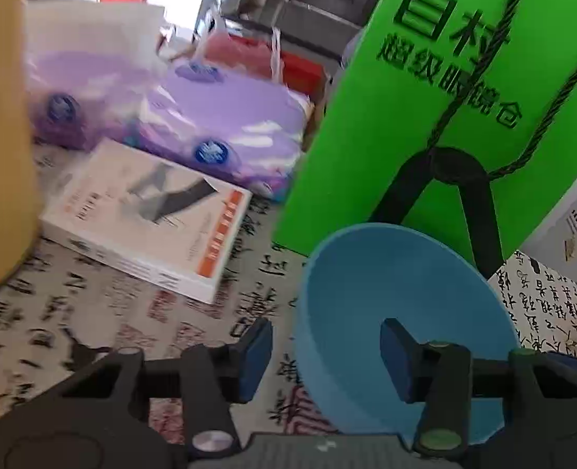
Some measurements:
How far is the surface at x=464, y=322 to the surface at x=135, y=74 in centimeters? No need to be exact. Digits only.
32
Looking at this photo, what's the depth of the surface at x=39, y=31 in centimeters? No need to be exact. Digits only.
24
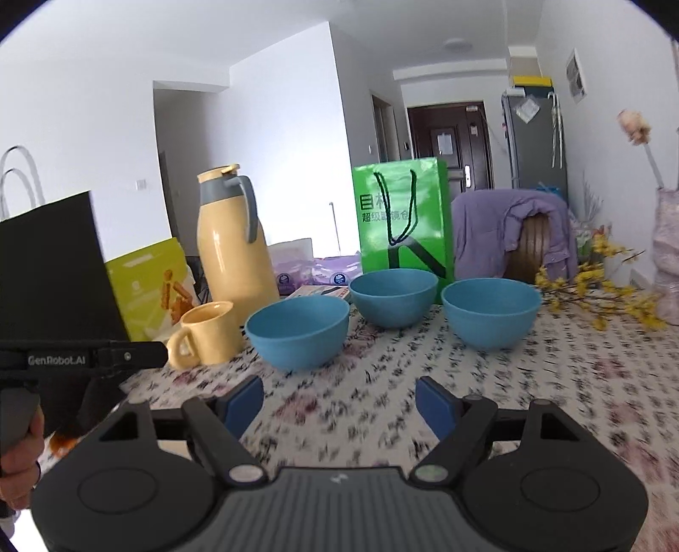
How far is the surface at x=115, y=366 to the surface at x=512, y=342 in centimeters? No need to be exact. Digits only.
42
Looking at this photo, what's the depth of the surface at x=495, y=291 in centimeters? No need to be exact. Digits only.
46
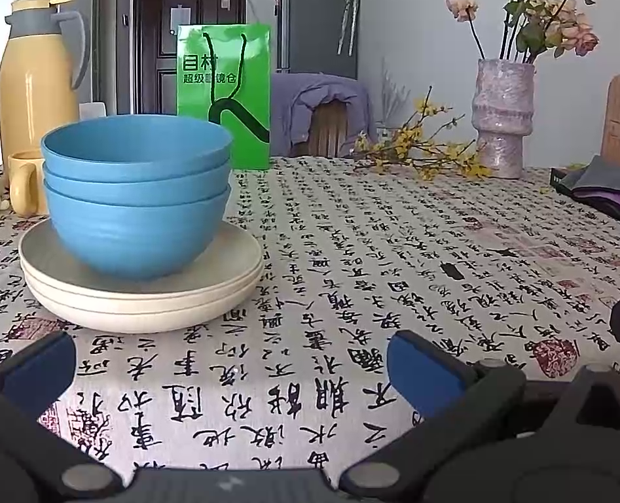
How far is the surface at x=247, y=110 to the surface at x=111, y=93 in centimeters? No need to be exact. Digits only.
391
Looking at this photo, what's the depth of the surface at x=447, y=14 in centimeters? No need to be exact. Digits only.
193
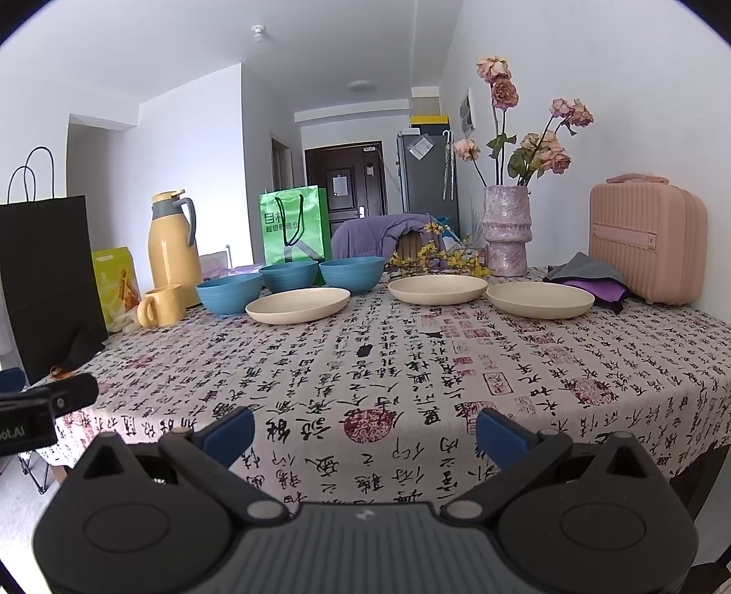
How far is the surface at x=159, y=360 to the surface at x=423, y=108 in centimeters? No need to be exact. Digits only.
421
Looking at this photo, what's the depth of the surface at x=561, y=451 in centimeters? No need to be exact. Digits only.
7
